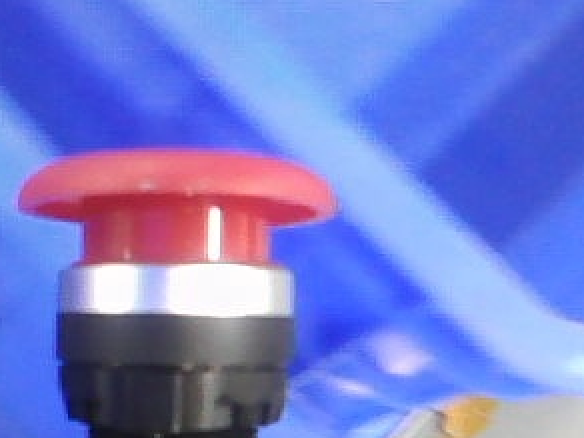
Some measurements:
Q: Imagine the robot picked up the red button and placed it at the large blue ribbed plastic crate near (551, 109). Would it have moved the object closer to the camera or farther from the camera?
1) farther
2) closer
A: 1
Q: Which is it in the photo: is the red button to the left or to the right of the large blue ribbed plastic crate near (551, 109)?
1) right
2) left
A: 2
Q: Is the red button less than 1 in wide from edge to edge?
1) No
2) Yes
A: 2
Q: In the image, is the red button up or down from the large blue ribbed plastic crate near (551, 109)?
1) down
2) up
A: 1
